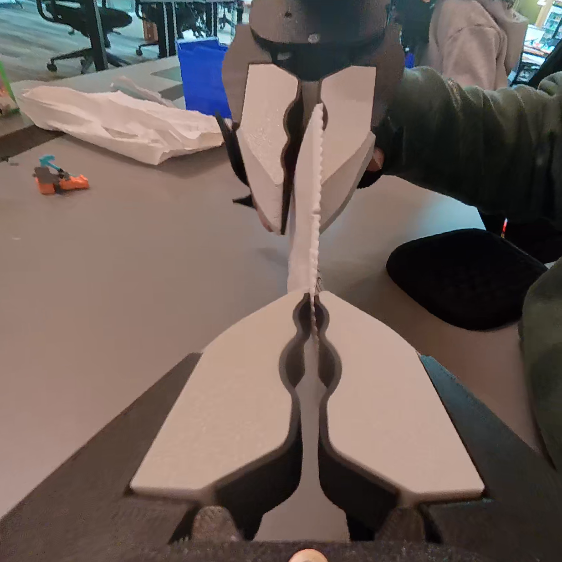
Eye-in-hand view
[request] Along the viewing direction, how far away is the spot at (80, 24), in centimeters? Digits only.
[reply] 311.6
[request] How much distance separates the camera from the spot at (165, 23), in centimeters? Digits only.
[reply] 368.6
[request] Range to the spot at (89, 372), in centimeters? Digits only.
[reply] 23.3
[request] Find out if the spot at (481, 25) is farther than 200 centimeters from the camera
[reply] no
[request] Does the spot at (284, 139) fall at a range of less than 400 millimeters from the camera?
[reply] yes
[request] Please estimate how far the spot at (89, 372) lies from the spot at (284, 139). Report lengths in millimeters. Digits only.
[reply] 179
